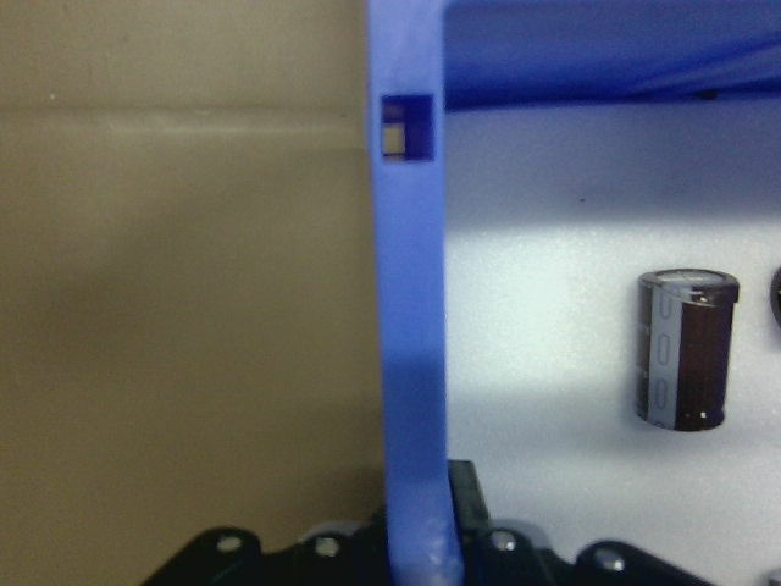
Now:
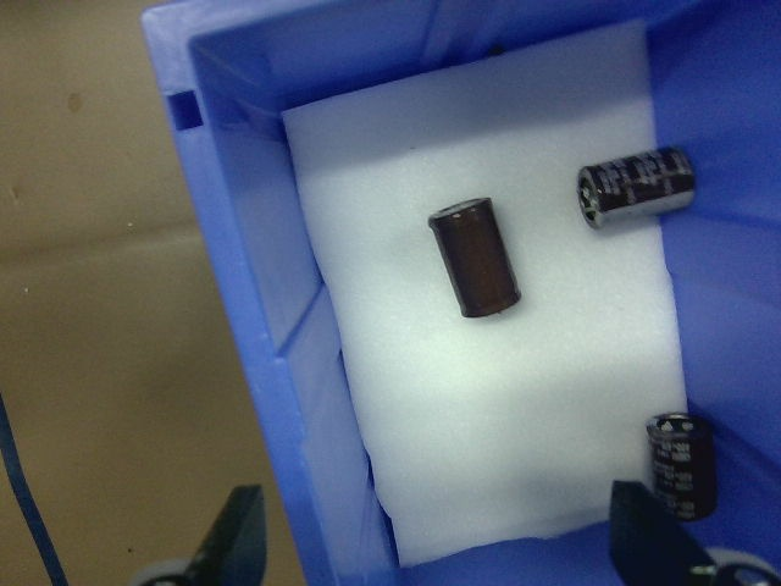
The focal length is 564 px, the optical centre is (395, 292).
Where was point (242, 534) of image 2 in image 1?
on the gripper
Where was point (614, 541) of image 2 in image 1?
on the gripper
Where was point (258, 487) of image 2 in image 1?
on the gripper
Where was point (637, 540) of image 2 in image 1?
on the gripper
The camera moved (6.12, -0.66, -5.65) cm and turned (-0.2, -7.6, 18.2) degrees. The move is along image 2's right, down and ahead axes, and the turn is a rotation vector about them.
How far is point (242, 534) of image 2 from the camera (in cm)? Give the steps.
In image 1: it moves with the camera, so can't triangulate
Depth by eye ~ 12.4 cm
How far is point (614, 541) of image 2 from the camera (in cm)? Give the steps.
In image 1: it moves with the camera, so can't triangulate
Depth by eye ~ 14.4 cm
